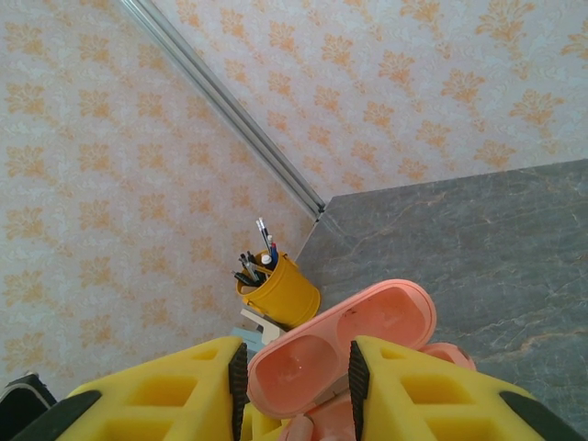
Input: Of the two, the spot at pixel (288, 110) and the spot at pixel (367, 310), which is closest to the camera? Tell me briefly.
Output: Pretty sure it's the spot at pixel (367, 310).
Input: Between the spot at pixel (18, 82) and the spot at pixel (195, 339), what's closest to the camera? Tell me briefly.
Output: I'd say the spot at pixel (18, 82).
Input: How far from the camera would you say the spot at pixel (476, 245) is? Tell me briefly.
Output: Maybe 49.4 cm.
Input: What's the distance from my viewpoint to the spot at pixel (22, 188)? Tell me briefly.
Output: Roughly 53.0 cm.
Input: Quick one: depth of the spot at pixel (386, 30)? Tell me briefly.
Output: Estimated at 48.0 cm.
